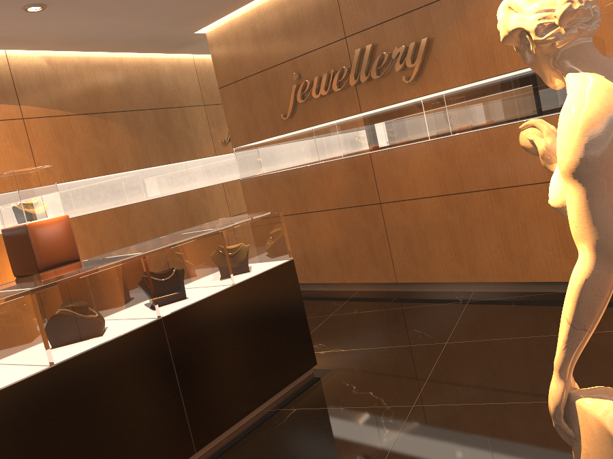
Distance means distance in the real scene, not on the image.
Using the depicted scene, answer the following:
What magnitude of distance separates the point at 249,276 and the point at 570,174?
2921 millimetres

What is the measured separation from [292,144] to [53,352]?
4.32 meters

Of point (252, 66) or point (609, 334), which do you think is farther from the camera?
point (252, 66)

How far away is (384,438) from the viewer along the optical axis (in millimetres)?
3218

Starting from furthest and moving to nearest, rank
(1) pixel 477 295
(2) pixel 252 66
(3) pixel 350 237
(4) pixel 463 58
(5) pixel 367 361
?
(2) pixel 252 66, (3) pixel 350 237, (1) pixel 477 295, (4) pixel 463 58, (5) pixel 367 361

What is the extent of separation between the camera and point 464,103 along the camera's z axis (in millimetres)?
5143

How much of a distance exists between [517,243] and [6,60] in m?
5.49

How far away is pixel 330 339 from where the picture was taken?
16.8 feet

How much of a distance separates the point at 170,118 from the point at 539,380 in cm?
618

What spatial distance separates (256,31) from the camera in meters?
6.71

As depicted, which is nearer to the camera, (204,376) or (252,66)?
(204,376)

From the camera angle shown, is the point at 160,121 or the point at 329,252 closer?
the point at 329,252

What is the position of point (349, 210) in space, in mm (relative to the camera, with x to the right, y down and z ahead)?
(454, -198, 6372)

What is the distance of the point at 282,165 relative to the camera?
22.8 feet

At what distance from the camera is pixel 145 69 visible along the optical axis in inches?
313

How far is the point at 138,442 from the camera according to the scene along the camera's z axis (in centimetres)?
314

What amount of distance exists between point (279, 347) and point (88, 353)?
57.0 inches

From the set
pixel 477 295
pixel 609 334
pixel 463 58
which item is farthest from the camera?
pixel 477 295

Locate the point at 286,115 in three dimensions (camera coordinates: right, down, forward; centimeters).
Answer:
(-23, -127, 670)

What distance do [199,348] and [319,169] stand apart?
3371mm

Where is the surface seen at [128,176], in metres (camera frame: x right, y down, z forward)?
(-2.21, -0.67, 7.56)

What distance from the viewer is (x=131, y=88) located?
25.4 feet

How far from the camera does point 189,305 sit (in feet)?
11.5
